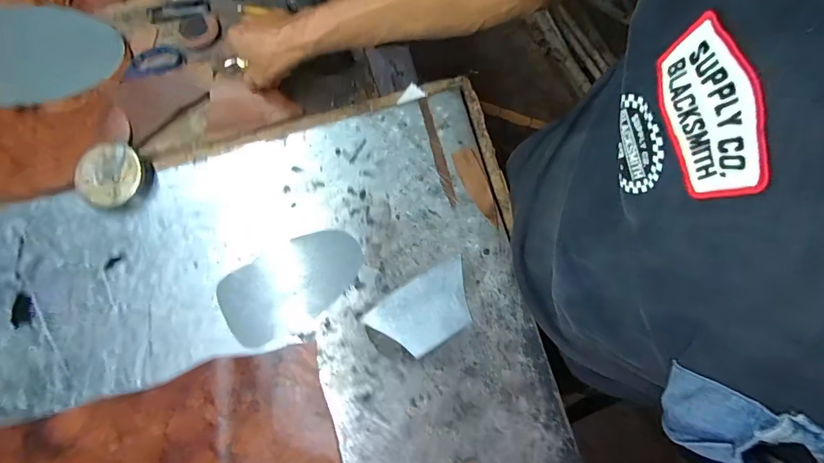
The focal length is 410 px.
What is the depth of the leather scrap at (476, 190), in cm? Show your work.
Edge pixels: (464, 148), (495, 225)
Actual size: about 9.8 cm
Size in pixels = sqrt((495 - 464)^2 + (225 - 148)^2) = 83 px
Distance from the camera = focal length * actual size / size in pixels = 410 * 9.8 / 83 = 48.4 cm
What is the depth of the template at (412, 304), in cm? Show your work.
Edge pixels: (361, 321), (461, 255)
Actual size: about 13.4 cm
Size in pixels = sqrt((461 - 361)^2 + (321 - 255)^2) = 120 px
Distance from the camera = focal length * actual size / size in pixels = 410 * 13.4 / 120 = 45.8 cm
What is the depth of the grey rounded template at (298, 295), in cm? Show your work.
Edge pixels: (225, 320), (360, 245)
Actual size: about 17.6 cm
Size in pixels = sqrt((360 - 225)^2 + (320 - 245)^2) = 154 px
Distance from the camera = focal length * actual size / size in pixels = 410 * 17.6 / 154 = 46.9 cm
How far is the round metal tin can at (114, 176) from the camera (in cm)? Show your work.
Edge pixels: (74, 177), (154, 177)
Actual size: about 9.5 cm
Size in pixels = 154 - 74 = 80 px
Distance from the camera = focal length * actual size / size in pixels = 410 * 9.5 / 80 = 48.7 cm
